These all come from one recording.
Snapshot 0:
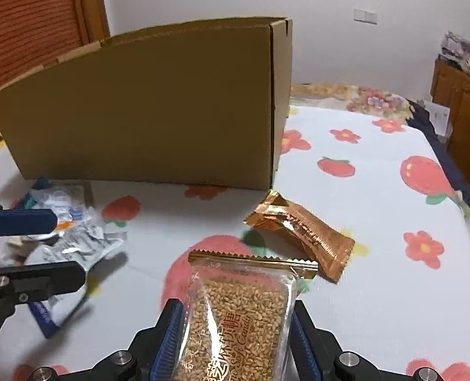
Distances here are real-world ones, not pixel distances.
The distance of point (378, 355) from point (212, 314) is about 0.09 meters.
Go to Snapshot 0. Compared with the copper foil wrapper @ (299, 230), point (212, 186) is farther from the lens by 0.07 meters.
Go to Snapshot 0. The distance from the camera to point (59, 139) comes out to 0.22 meters.
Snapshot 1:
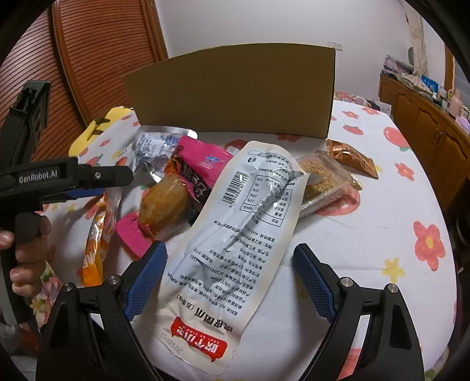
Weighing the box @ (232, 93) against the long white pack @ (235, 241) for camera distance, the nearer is the long white pack.
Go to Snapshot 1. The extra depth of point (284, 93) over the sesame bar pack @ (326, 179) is 0.04 meters.
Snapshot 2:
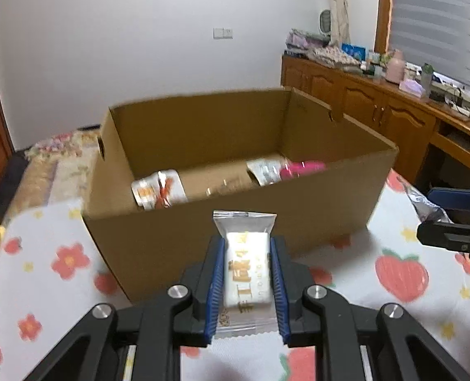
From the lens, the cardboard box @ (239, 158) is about 0.44 meters away.
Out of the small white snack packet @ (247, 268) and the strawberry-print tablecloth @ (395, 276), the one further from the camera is the strawberry-print tablecloth.
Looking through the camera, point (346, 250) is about 0.28 meters away.
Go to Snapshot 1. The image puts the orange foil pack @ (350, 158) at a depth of 0.16 meters.
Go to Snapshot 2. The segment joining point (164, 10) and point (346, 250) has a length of 2.00 meters.
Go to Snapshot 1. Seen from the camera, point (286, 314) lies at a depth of 0.09 meters.
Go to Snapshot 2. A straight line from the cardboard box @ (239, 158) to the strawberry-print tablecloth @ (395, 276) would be 0.31 meters long.
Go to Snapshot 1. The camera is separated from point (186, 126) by 0.26 meters.
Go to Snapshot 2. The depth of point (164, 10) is 1.50 meters.
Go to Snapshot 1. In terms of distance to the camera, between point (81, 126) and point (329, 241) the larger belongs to point (81, 126).
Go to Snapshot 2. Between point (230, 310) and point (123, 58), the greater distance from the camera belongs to point (123, 58).
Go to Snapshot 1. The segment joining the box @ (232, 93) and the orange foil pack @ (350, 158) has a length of 0.16 meters.
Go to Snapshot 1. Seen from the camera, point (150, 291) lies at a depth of 0.08 meters.
